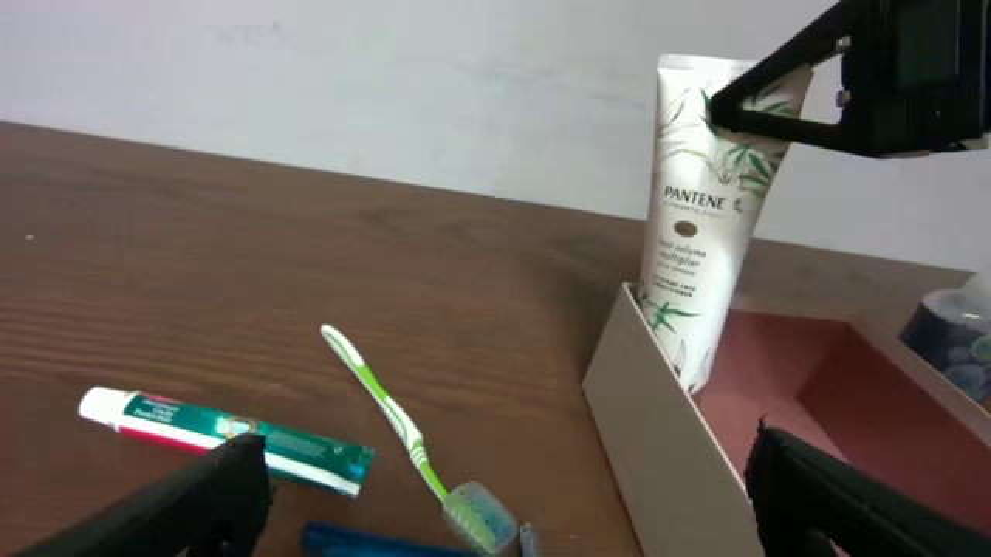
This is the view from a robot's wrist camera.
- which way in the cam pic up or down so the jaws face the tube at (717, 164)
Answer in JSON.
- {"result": "up"}
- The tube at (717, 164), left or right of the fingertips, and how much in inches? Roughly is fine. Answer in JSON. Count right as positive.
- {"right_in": 4}
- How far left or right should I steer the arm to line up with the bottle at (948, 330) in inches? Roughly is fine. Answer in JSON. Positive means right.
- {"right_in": 13}
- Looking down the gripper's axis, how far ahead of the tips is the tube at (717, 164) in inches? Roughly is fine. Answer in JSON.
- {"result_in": 7}
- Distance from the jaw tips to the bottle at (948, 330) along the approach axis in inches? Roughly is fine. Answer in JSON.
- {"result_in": 10}
